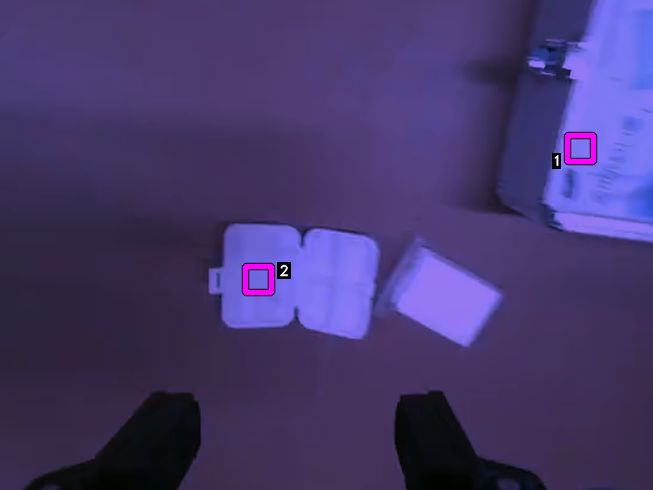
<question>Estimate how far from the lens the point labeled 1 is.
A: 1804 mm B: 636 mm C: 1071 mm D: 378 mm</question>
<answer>D</answer>
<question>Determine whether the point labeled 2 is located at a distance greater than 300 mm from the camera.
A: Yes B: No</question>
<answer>A</answer>
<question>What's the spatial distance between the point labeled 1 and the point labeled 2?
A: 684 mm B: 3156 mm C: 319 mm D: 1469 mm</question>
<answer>C</answer>
